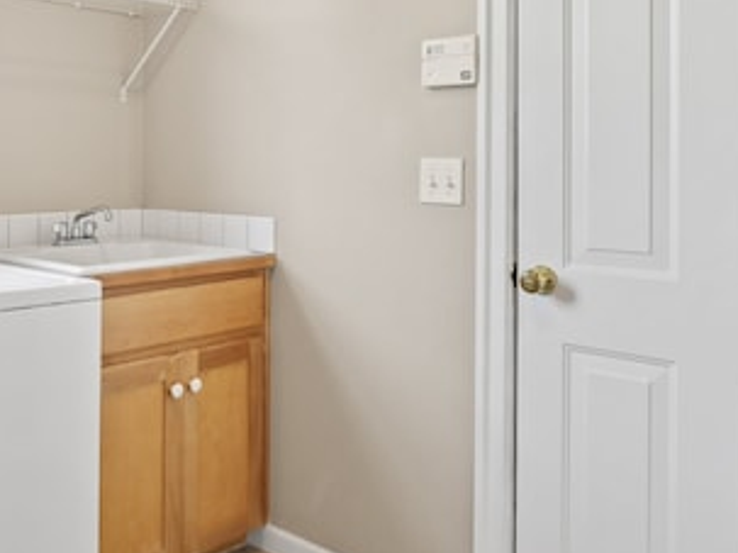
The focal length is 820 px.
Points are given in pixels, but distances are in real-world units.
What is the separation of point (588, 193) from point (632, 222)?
0.11m

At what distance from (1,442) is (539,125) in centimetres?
135

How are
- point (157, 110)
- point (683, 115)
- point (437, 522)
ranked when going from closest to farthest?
point (683, 115) → point (437, 522) → point (157, 110)

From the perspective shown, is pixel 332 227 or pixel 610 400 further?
pixel 332 227

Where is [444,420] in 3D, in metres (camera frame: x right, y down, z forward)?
(0.17, 0.35, 2.17)

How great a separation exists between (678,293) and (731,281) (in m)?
0.10

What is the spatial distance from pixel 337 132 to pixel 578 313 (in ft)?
2.58

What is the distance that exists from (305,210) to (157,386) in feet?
2.15

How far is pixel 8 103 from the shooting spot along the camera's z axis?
2.35m

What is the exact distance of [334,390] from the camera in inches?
93.5

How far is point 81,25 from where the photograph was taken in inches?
99.9

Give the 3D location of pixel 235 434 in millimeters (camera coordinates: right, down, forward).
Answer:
(-396, 453, 2411)

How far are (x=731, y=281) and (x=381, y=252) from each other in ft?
2.67

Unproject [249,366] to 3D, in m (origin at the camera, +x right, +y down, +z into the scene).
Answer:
(-0.36, 0.26, 2.44)

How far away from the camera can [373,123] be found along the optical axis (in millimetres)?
2200

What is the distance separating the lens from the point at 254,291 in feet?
7.98

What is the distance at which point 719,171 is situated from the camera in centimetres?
173

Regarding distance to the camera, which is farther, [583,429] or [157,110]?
[157,110]

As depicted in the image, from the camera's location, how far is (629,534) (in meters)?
1.93

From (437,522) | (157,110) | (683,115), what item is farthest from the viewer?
(157,110)

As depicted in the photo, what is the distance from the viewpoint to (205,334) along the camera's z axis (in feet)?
7.47

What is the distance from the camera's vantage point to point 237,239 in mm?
2547
